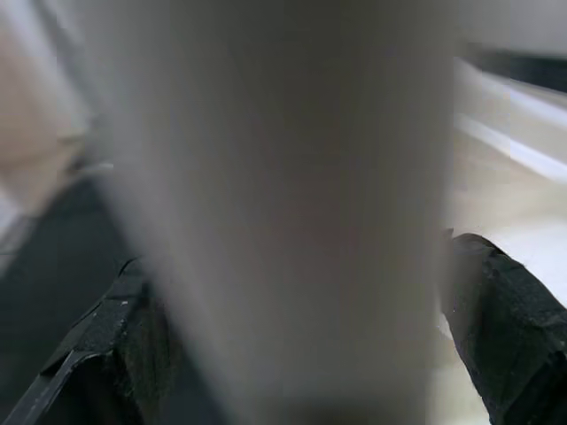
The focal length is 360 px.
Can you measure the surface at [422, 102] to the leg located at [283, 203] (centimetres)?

Around 2.2 centimetres.

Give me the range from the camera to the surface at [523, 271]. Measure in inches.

Around 3.0 inches.

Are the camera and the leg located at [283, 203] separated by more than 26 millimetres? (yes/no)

Yes.

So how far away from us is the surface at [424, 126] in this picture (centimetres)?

Around 4.9 centimetres.

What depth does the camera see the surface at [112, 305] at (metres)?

Around 0.070 metres.

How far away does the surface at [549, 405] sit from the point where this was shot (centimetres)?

Around 6.2 centimetres.

